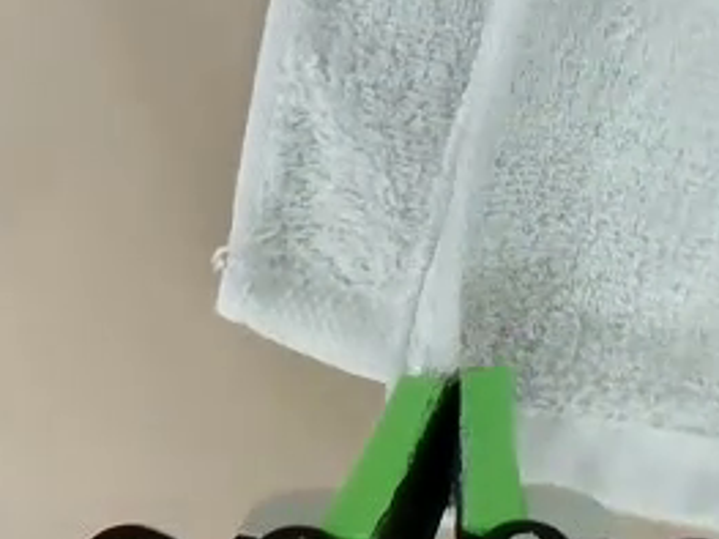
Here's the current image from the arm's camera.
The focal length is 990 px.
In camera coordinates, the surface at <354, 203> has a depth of 8 in.
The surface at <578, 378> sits 8 in from the camera.
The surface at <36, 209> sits 8 in from the camera.
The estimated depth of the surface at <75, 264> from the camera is 8 in.
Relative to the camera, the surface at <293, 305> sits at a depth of 8 in.
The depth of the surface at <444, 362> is 8 in.
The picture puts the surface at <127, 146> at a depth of 8 in.
